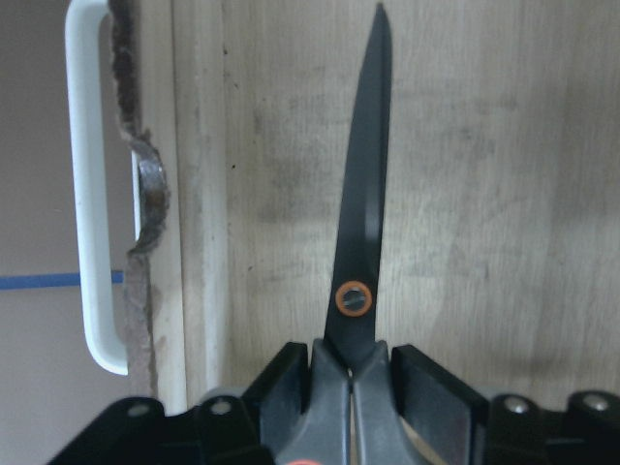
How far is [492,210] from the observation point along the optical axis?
206 millimetres

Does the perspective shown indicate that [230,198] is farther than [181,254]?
Yes

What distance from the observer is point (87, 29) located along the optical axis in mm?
182

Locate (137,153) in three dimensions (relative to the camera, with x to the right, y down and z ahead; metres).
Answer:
(-0.064, -0.028, 0.162)

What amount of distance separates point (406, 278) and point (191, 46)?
0.14m

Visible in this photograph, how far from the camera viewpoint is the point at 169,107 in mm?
167

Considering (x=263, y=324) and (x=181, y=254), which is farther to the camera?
(x=263, y=324)

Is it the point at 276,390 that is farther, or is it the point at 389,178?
the point at 389,178

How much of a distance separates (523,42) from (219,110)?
13.8 cm

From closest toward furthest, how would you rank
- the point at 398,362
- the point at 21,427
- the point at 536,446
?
the point at 536,446, the point at 398,362, the point at 21,427

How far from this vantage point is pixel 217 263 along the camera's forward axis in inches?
8.12

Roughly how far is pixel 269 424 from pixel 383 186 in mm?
69

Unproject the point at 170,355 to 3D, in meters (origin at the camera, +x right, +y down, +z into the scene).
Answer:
(-0.056, 0.048, 0.175)

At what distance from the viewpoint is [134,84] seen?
15.1cm

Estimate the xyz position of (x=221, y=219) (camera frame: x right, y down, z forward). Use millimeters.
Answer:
(-43, -6, 210)

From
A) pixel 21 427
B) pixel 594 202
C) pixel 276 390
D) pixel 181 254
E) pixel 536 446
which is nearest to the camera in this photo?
pixel 536 446

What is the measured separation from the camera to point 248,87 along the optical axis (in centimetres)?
21.0

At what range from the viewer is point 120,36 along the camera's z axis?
149 mm

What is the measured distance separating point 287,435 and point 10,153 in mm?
316

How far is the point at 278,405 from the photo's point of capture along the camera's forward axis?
0.371ft

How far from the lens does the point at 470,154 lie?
0.668 ft

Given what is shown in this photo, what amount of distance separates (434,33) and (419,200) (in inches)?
2.93

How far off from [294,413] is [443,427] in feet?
0.13
